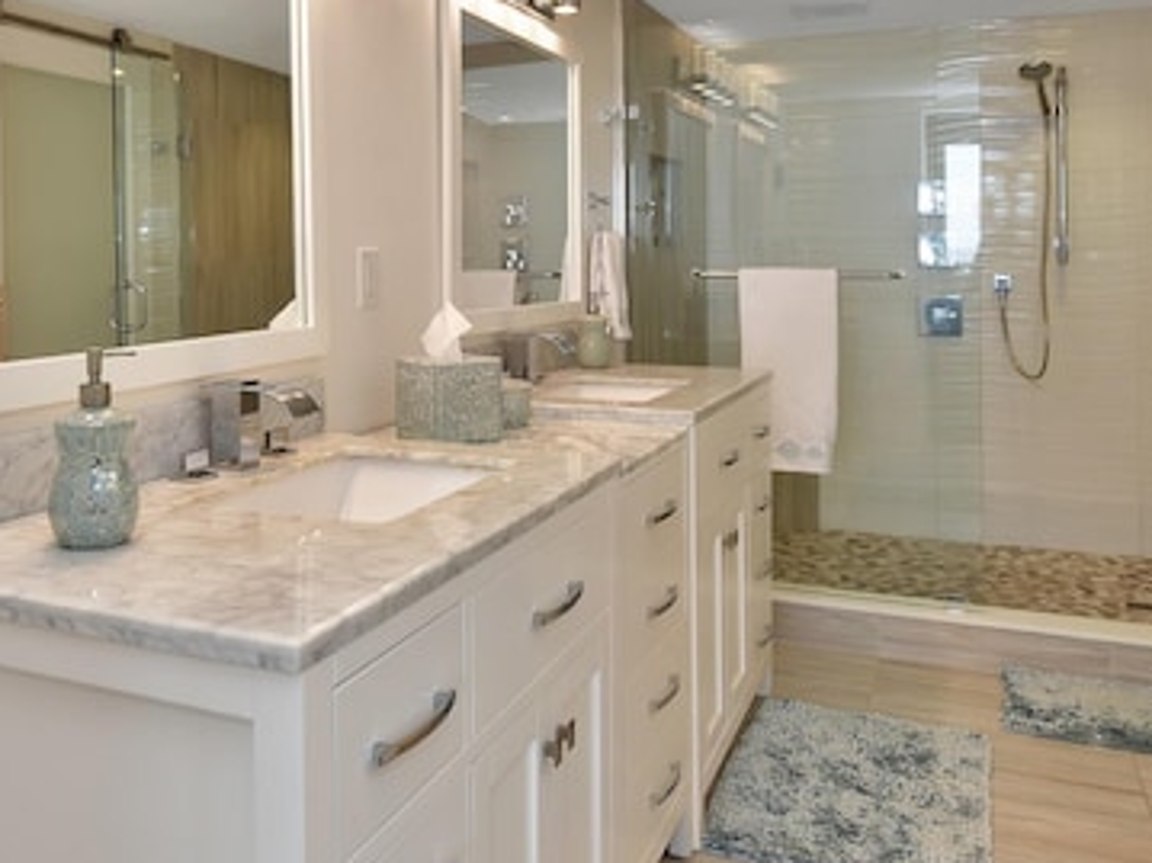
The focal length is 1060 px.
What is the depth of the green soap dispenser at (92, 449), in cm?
117.2
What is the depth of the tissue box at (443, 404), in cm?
189.3
